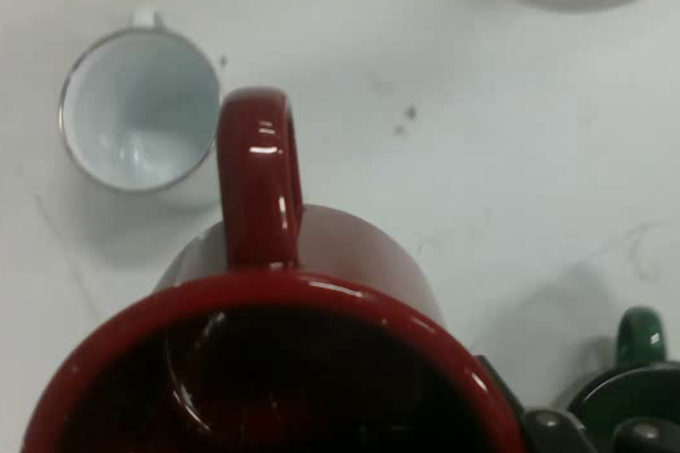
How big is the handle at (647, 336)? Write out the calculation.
Real size ≈ 2.3 cm
Edge pixels: (617, 336), (665, 336)
Size in the image = 665 - 617 = 48 px
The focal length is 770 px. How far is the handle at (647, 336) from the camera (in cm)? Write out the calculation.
Distance = focal length × real size / size in the image = 770 × 2.3 / 48 = 36.9 cm
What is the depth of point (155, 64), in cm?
41.5
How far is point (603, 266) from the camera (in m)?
0.425
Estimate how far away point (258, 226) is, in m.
0.127
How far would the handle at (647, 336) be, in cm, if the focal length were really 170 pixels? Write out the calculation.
Distance = focal length × real size / size in the image = 170 × 2.3 / 48 = 8.1 cm
